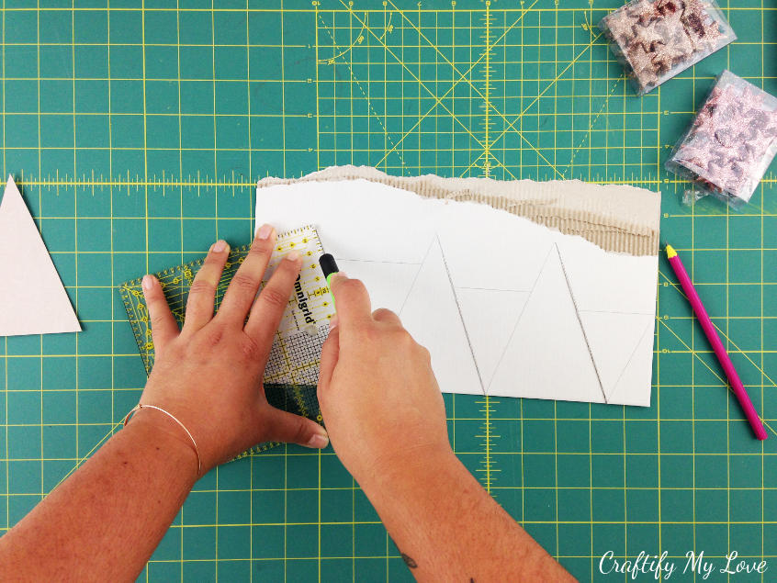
> How long would a straight line from the green ruler seen at (291, 330) to pixel (313, 210) be?
Close to 106 mm.
> The green ruler seen at (291, 330) — depth?
That's 515 mm.
> depth from camera for pixel (73, 181)
522 mm.
